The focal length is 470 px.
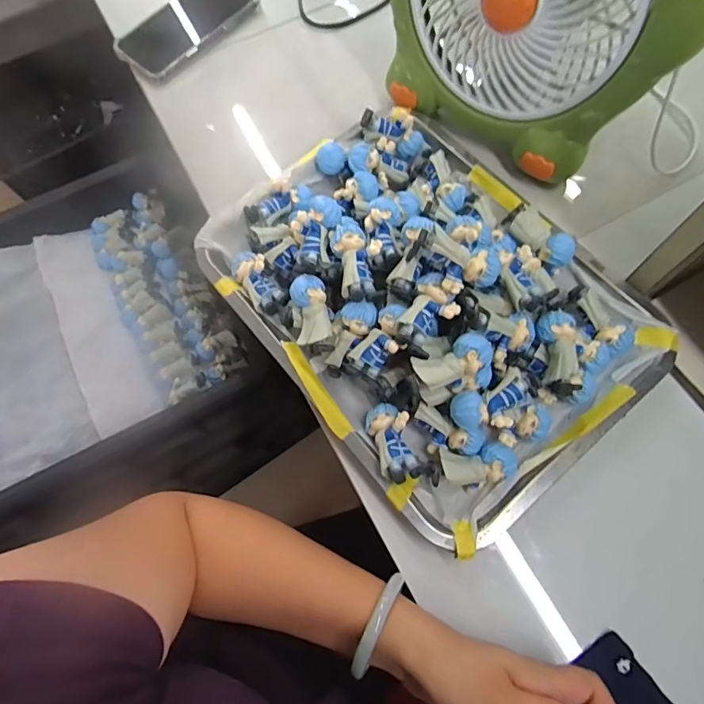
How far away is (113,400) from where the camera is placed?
62.2 centimetres

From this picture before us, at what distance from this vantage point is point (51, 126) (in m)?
1.14

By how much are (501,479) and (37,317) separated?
0.65 m

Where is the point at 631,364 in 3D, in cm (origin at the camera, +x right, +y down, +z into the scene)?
(22.0, 1.0, 37.0)

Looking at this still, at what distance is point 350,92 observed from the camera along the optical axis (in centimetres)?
55.1

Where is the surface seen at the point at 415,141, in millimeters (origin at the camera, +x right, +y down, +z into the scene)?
(60, -199, 444)

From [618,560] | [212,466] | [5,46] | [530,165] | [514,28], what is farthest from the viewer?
[5,46]

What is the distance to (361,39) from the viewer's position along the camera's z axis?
0.53 m

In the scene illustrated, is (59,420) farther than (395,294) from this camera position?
Yes

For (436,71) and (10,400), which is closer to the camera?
(436,71)

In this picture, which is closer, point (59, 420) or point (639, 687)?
point (639, 687)

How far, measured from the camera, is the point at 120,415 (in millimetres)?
618

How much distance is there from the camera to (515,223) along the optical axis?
15.02 inches

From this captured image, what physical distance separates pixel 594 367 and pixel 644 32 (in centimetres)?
23.0

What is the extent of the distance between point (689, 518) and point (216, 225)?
499 mm

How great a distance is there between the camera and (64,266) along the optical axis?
685mm

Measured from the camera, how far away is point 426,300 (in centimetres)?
32.8

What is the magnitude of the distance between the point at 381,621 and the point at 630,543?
0.34 metres

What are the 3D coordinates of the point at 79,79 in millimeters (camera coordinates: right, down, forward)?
(-660, -660, 1137)

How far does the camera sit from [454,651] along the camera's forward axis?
272 millimetres

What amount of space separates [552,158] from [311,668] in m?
0.48

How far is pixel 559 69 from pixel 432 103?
117 mm

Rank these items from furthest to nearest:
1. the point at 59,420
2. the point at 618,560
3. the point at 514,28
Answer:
the point at 59,420 → the point at 618,560 → the point at 514,28
